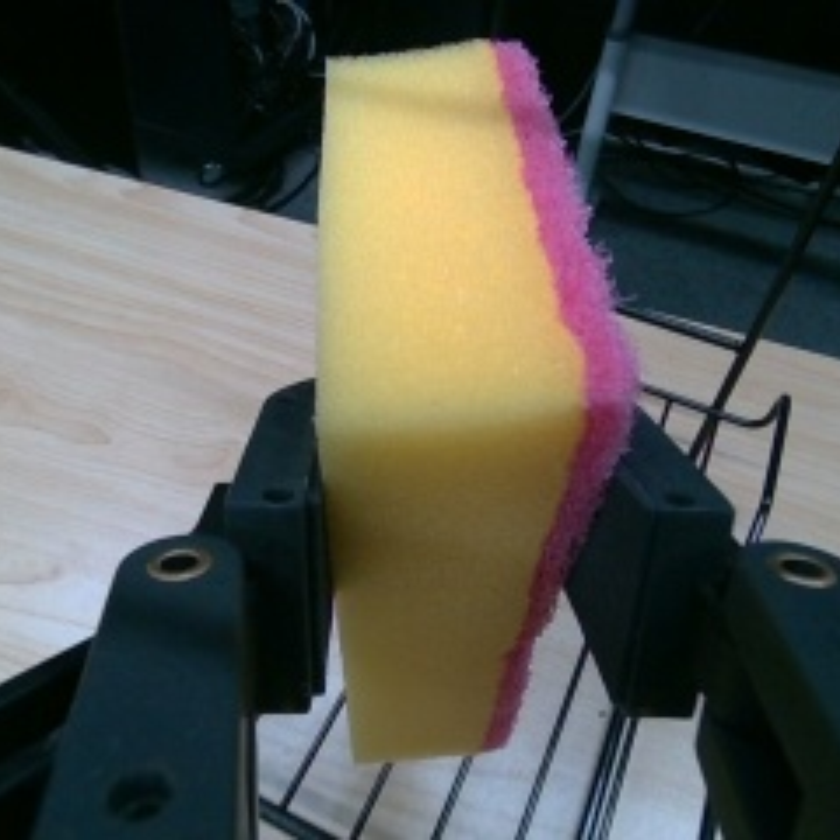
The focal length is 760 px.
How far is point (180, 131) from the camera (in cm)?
151.4
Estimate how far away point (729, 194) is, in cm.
180.0
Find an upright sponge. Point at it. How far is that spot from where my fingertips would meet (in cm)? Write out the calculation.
Where the fingertips would meet: at (443, 464), depth ≈ 11.2 cm
Upright sponge: at (449, 404), depth ≈ 7.3 cm
Ahead = object depth - fingertip depth = 7.3 - 11.2 = -3.9 cm
Right of the fingertips ≈ -0.3 cm
Down from the fingertips ≈ -0.8 cm
Straight-line distance = √(ahead² + right² + down²) = √((-3.9)² + (-0.3)² + (-0.8)²) = 4.0 cm
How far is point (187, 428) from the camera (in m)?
0.311
